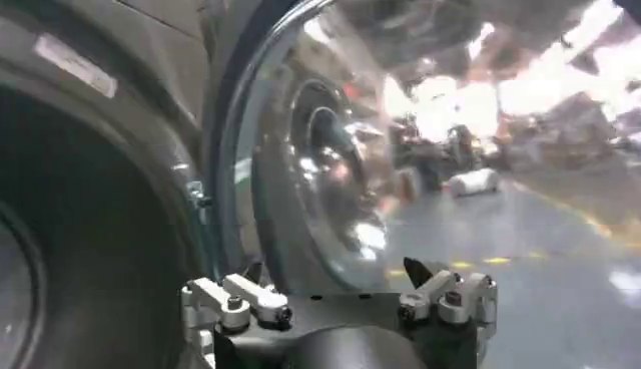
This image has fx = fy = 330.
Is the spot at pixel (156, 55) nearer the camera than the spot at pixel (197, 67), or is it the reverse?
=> The spot at pixel (156, 55).
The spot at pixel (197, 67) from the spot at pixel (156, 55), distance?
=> 0.085 meters.
